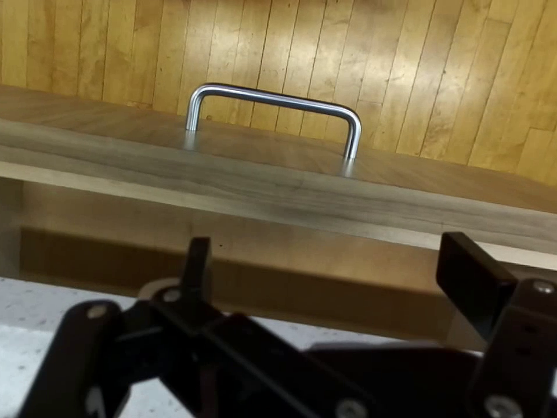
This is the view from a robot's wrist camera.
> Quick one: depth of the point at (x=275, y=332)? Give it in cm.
Close to 19.8cm.
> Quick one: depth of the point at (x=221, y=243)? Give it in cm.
Close to 31.7cm.
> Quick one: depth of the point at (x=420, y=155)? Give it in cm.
Close to 102.9cm.
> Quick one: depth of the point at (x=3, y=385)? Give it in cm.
Close to 16.6cm.
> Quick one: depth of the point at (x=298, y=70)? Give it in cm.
Close to 95.7cm.
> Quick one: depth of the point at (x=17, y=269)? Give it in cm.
Close to 31.0cm.
